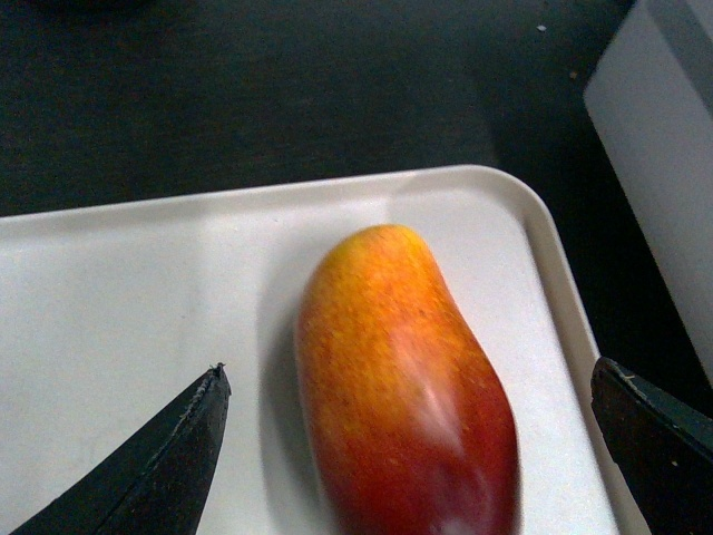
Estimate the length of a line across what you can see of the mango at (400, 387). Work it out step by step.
True size ≈ 5.5 cm
Endpoints: (305, 405), (494, 370)
Size in pixels = √((494 − 305)² + (405 − 370)²) = 192 px
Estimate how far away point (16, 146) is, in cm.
23.0
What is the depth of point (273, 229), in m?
0.203
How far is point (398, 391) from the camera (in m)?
0.115
